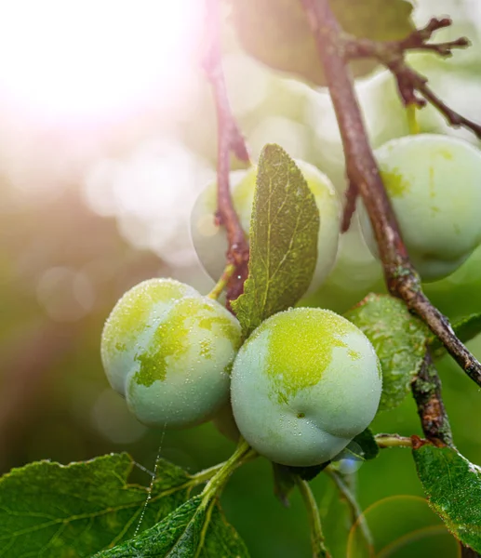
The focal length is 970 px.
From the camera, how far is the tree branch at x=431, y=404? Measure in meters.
Approx. 0.255 meters.
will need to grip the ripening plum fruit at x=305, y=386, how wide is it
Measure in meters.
Approx. 0.039 meters.
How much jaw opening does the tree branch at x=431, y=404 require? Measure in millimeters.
Approx. 7 millimeters.
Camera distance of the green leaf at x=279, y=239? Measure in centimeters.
Approx. 24.9 centimeters.
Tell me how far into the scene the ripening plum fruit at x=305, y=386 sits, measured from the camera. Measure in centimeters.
Approx. 23.3 centimeters.
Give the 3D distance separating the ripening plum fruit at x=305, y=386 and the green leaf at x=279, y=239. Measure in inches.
Approx. 1.6 inches.
